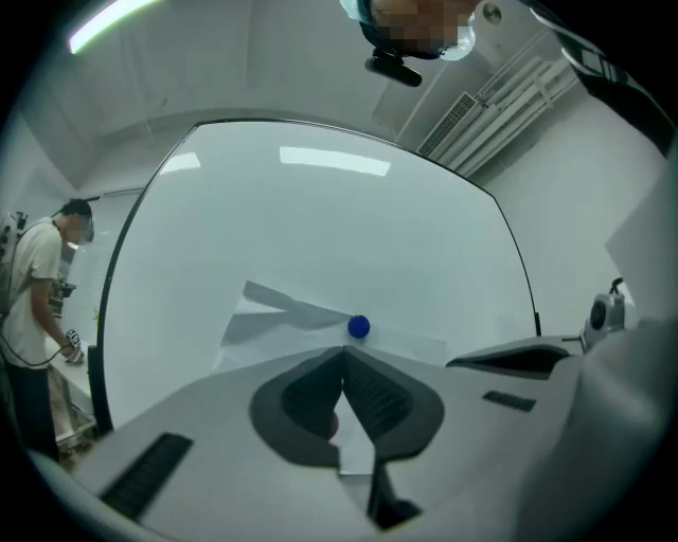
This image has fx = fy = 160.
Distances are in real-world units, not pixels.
Input: what is distance between pixel x=403, y=191 and pixel x=394, y=309
No need to be exact.
Output: 10in
Input: what is distance between pixel x=302, y=128 and pixel x=295, y=226
No need to be exact.
Output: 12in
Input: what is distance between pixel x=351, y=122 and pixel x=345, y=285
No need to be exact.
Output: 84in
Input: Along the viewing direction, how far away is pixel x=351, y=122? No need to be exact.
Output: 57in, roughly.
Input: What distance separates pixel x=432, y=262 from the camera? No need to be exact.
Output: 10in or so.
Input: Along the viewing direction, how far away is pixel x=403, y=191? No need to be exact.
Output: 12in from the camera.
Input: How far away does pixel x=345, y=285 sit from the point where this was shot? No need to be exact.
Output: It's about 8in away.
Input: What's the depth to pixel x=394, y=309? No need to be exact.
Output: About 8in.
